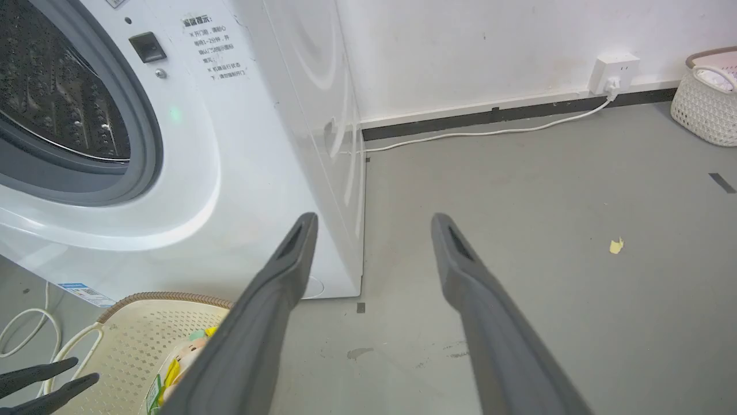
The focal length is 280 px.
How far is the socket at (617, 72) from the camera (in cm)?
67.8
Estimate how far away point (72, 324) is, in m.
0.638
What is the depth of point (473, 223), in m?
0.627
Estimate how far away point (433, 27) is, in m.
0.664
